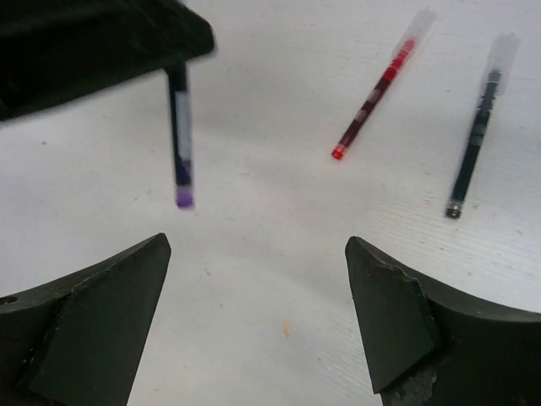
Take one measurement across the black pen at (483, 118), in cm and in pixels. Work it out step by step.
Physical size ≈ 14.6 cm
Endpoints: (453, 218), (509, 35)
Apparent size = √((509 − 453)² + (218 − 35)²) = 191 px
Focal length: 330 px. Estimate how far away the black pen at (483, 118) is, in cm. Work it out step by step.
Distance = focal length × physical size ÷ apparent size = 330 × 14.6 ÷ 191 = 25.2 cm
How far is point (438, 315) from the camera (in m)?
0.07
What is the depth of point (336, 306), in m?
0.26
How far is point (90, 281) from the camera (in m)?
0.09
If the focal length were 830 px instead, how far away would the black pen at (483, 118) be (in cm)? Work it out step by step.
Distance = focal length × physical size ÷ apparent size = 830 × 14.6 ÷ 191 = 63.4 cm
